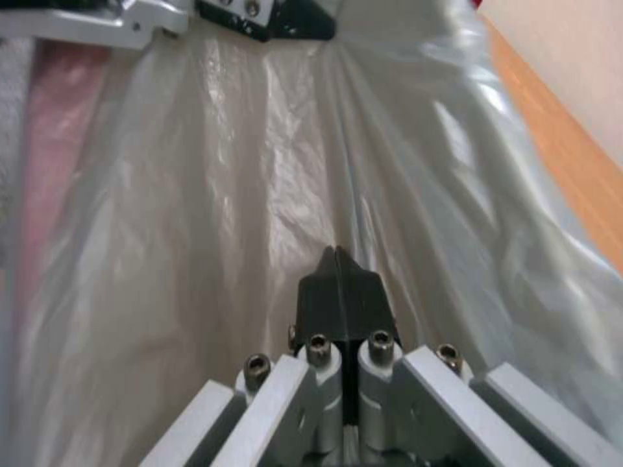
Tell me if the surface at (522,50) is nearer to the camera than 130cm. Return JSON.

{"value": true}

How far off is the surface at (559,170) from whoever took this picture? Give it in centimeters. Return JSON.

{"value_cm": 33.5}

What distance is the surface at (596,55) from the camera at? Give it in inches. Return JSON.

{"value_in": 19.0}

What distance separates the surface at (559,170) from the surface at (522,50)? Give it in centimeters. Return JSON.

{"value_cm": 30.8}

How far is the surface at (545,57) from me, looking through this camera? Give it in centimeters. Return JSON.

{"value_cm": 53.1}

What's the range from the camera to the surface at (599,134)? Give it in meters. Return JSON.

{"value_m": 0.490}

